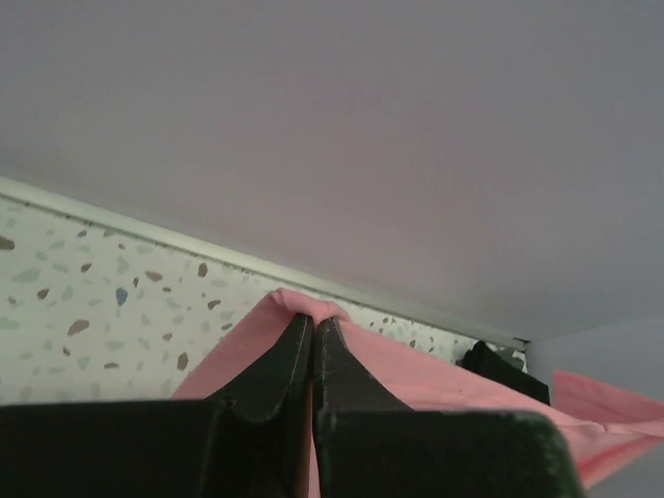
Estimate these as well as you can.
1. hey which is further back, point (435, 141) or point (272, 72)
Point (435, 141).
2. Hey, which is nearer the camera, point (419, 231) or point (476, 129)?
Point (476, 129).
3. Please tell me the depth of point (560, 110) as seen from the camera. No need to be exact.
Approximately 0.35 m.
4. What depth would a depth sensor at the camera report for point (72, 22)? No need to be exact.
Approximately 0.29 m.
